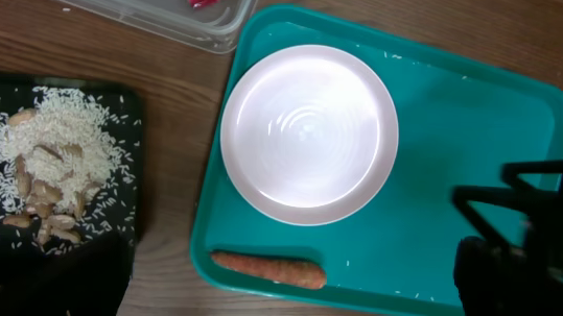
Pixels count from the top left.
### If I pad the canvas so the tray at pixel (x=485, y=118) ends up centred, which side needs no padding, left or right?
left

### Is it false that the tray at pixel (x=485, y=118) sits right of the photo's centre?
no

